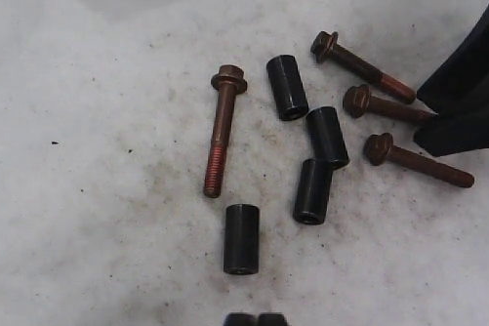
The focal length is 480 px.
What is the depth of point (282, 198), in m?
0.268
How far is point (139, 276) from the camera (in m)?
0.233
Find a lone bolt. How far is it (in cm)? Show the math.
Position in the image: (221, 128)
Endpoints: (222, 183), (230, 65)
Size in pixels = sqrt((230 - 222)^2 + (183 - 65)^2) = 118 px
Real size ≈ 6.6 cm
Depth = focal length * real size / size in pixels = 480 * 6.6 / 118 = 26.8 cm
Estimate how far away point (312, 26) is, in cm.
30.9
